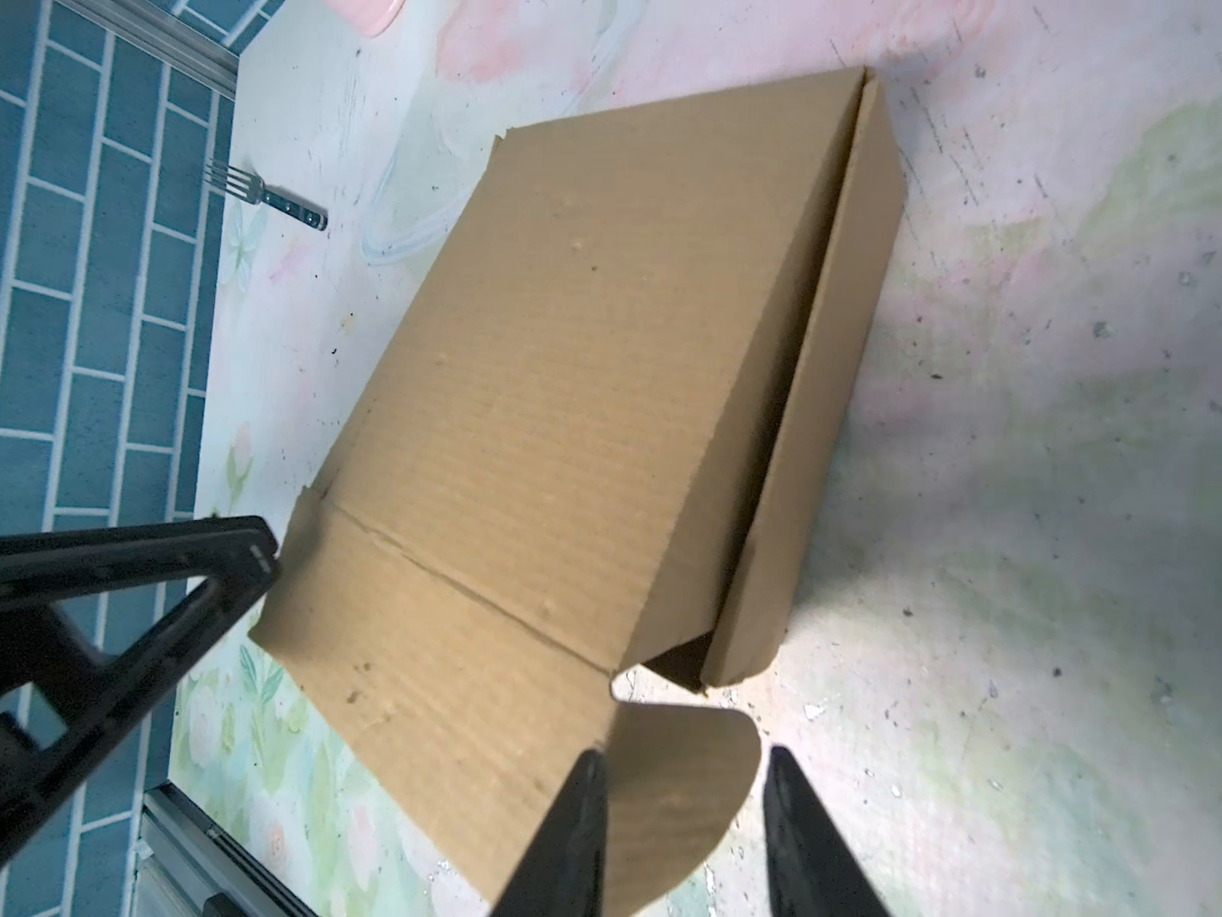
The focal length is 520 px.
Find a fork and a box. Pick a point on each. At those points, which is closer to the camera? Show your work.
Fork: at (229, 179), depth ≈ 53.4 cm
Box: at (554, 513), depth ≈ 12.4 cm
Comparison: 12.4 < 53.4
Closer: box
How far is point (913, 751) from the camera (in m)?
0.160
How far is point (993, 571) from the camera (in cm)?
15.2
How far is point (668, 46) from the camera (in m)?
0.237
